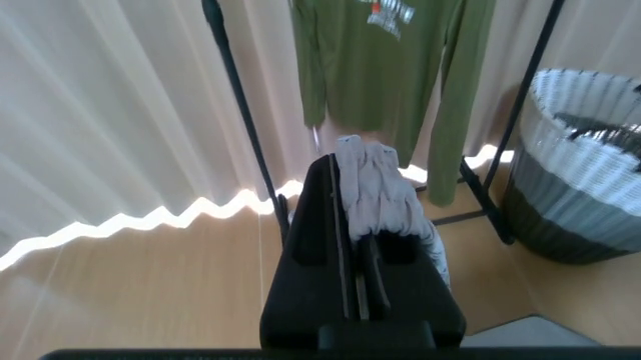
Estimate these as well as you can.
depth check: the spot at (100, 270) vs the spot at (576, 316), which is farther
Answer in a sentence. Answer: The spot at (100, 270) is more distant.
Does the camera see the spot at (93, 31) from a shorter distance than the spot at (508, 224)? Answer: Yep
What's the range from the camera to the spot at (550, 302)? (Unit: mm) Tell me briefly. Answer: 968 millimeters.
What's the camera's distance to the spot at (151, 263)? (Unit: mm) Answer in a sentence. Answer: I'd estimate 1197 millimeters.
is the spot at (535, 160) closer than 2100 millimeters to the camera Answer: Yep
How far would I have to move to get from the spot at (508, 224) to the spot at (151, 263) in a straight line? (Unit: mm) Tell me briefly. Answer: Approximately 1286 millimeters.
